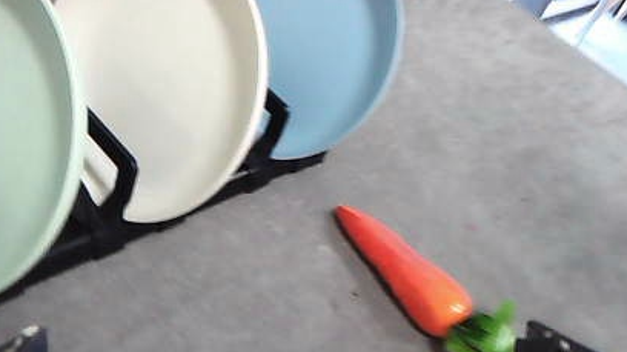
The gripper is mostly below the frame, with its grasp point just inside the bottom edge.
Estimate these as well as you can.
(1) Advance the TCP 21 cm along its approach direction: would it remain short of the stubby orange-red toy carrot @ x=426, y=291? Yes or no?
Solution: yes
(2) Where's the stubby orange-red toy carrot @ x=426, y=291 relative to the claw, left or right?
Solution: From what I can see, right.
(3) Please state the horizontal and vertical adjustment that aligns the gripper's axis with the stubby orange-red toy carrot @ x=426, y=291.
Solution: It's 10.2 cm right and 16.3 cm down.
